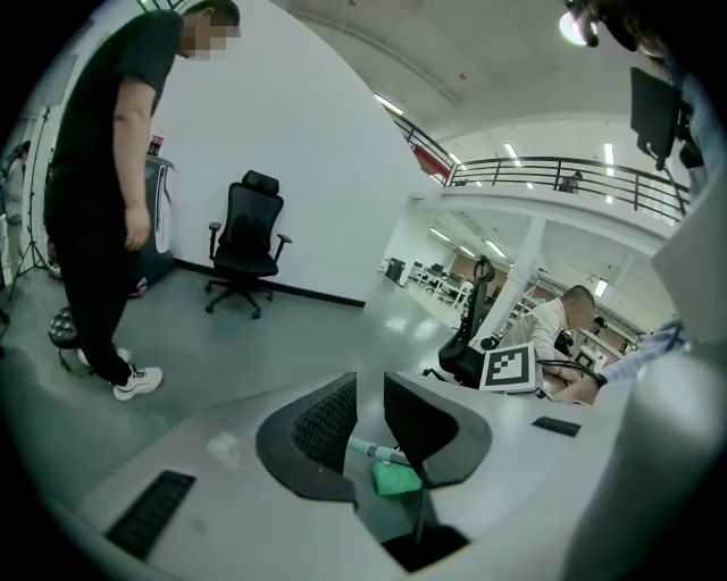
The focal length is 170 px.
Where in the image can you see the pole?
[373,453]

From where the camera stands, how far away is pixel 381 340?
192.4 centimetres

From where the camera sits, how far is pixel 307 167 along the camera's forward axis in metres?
1.509

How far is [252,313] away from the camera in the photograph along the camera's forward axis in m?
1.356

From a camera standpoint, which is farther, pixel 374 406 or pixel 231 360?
pixel 374 406

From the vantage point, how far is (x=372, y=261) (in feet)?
7.565

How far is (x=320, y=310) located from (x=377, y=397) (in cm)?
118.5

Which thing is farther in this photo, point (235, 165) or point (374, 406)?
point (235, 165)

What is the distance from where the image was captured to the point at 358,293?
7.995 ft

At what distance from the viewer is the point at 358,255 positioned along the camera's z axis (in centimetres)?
218.8

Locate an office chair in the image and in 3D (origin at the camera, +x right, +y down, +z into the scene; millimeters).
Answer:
(244,244), at (-1163, -438, 1412)

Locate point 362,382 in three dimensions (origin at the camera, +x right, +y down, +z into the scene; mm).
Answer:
(-28, 716, 1224)

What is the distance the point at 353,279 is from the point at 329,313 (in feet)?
1.931

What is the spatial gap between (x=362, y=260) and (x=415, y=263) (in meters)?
4.497

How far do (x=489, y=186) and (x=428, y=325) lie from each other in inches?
122.40

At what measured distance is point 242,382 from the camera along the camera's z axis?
0.795 m

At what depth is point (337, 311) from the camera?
7.048 feet

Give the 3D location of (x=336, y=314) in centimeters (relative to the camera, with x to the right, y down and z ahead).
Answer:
(-36.2, 30.1, 205.1)

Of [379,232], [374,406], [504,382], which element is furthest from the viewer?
[379,232]
